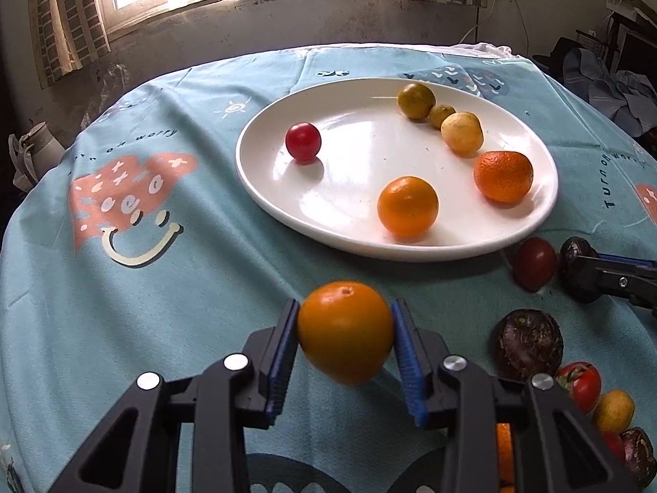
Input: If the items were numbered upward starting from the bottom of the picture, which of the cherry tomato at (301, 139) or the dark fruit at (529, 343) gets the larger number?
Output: the cherry tomato
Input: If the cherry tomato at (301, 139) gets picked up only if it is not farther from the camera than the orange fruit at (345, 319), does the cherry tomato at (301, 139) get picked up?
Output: no
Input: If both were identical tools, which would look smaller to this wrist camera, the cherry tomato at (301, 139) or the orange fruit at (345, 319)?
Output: the cherry tomato
